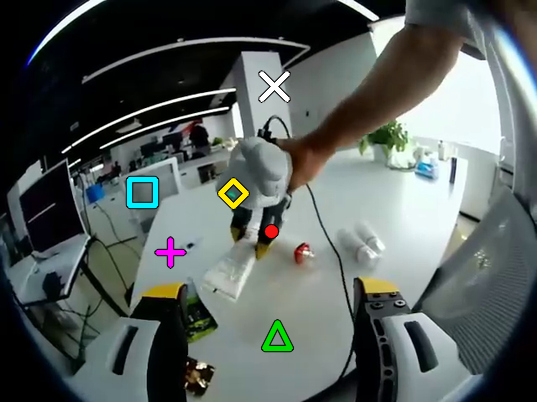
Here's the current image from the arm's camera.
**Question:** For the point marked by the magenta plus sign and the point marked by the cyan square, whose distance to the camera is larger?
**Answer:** the point marked by the cyan square

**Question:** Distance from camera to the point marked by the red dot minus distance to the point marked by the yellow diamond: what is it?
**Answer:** 7.6cm

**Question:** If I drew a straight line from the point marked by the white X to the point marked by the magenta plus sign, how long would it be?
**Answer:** 310.6cm

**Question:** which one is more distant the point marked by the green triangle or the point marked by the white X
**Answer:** the point marked by the white X

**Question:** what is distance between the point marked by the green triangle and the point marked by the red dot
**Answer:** 16.4cm

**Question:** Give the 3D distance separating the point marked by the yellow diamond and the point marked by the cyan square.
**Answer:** 112.3cm

